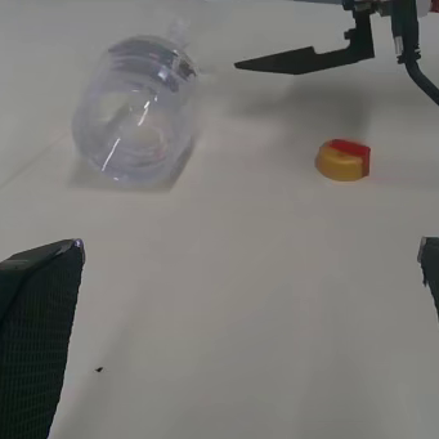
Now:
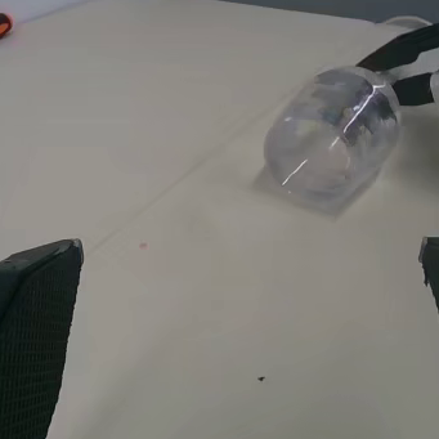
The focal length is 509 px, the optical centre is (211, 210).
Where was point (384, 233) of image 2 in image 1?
[244, 203]
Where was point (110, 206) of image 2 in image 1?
out of view
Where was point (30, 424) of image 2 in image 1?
on the gripper
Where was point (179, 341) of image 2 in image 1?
hidden
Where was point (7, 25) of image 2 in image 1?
out of view
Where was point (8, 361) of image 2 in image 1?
on the gripper
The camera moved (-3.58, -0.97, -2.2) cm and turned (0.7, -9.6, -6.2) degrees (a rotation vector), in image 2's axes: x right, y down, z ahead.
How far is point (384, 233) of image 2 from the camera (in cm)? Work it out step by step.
In image 1: (244, 203)
Lens distortion: small
With the camera's turn undone = (244, 203) rotated by (-0.7, 9.6, 6.2) degrees = (331, 218)
Disparity in x = 331 − 384 = -53 px
Pixels from centre = 331 − 211 = 120 px
Depth = (focal length × move right − pixels from centre × move ahead) / disparity = (509 × (-3.58) − 120 × (-2.2)) / (-53) = (-1822.22 − (-264)) / (-53) = -1558.22 / (-53) = 29.4 cm
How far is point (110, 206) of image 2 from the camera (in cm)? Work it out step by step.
In image 1: out of view, so can't triangulate
Estimated depth ≈ 32.4 cm
